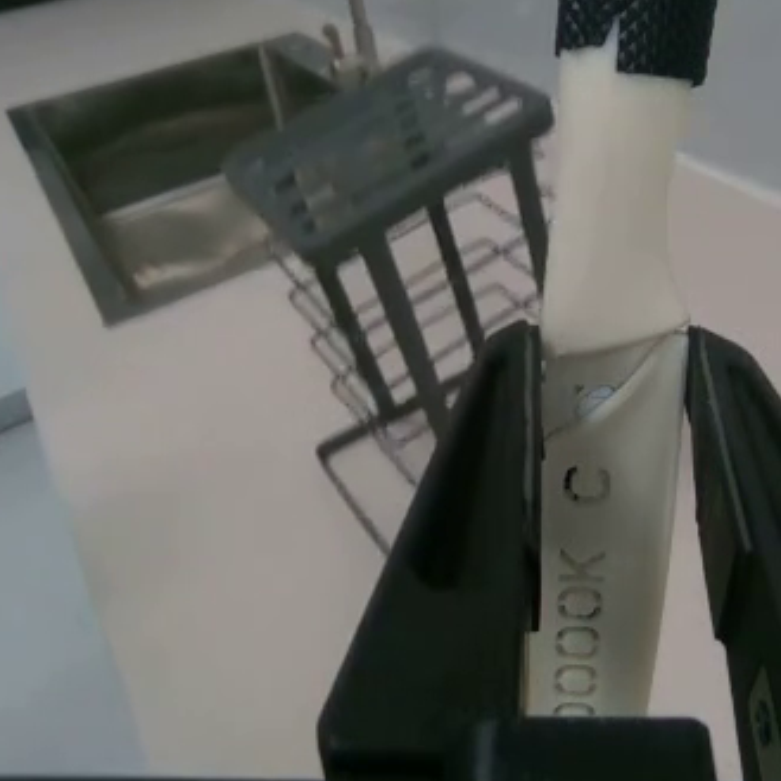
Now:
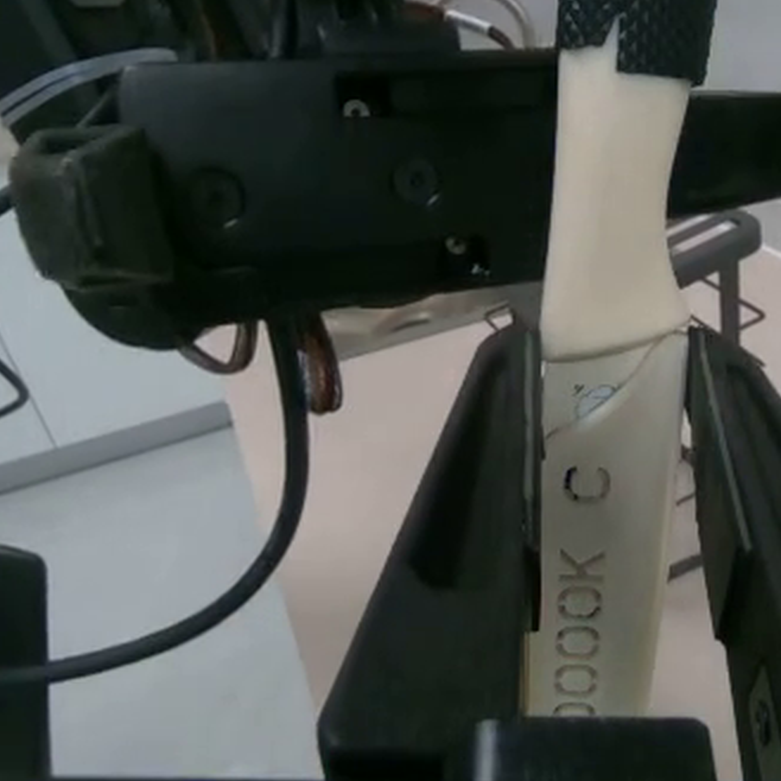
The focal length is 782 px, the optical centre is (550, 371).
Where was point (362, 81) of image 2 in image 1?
out of view
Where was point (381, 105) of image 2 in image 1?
out of view
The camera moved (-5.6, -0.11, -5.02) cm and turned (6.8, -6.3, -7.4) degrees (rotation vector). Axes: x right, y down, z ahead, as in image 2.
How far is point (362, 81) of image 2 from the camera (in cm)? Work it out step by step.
In image 1: out of view, so can't triangulate
Depth ≈ 15.3 cm
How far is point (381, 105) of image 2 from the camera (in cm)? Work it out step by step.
In image 1: out of view, so can't triangulate
Depth ≈ 15.5 cm
